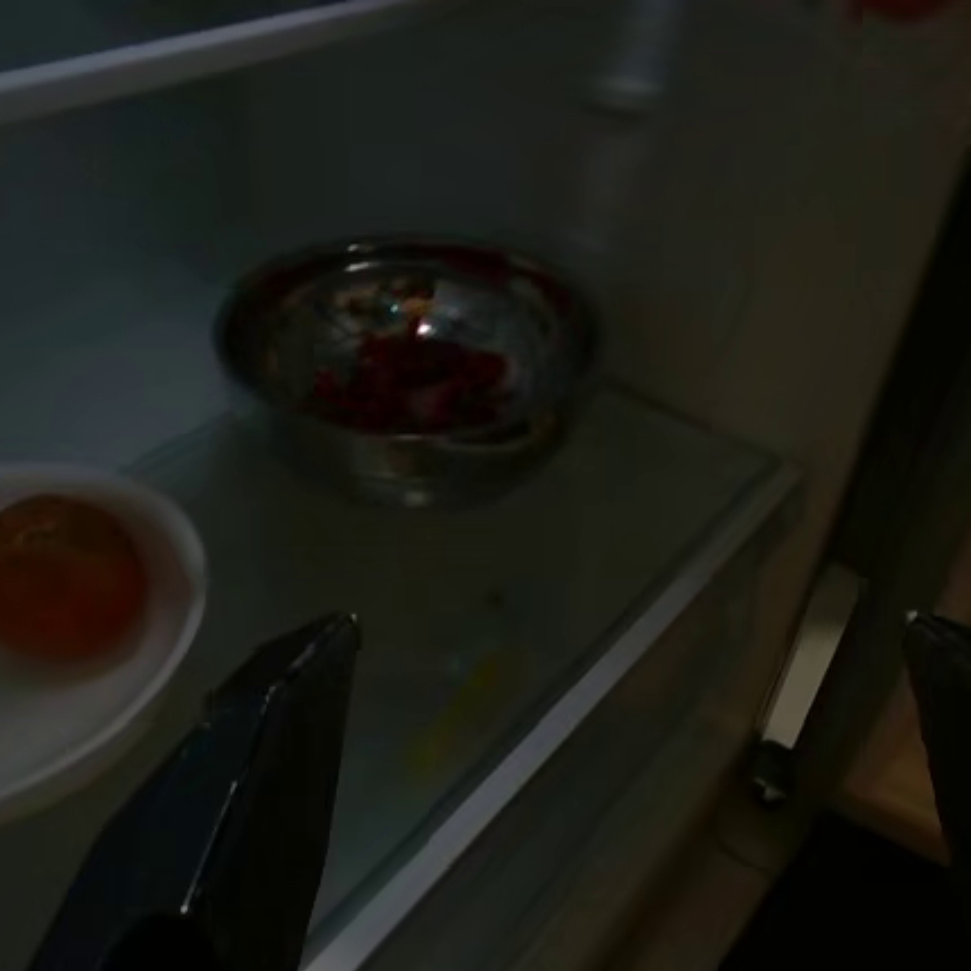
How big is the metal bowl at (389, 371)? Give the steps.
Real size ≈ 16.3 cm
Opposite edges: (226, 371), (588, 371)
Size in the image = 588 - 226 = 362 px
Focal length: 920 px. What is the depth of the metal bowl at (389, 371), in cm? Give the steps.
Distance = focal length × real size / size in the image = 920 × 16.3 / 362 = 41.4 cm
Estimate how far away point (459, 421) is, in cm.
46.0
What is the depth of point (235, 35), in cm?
22.8
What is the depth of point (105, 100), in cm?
20.8
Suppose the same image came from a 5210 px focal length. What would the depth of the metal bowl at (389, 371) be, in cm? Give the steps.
Distance = focal length × real size / size in the image = 5210 × 16.3 / 362 = 234.6 cm
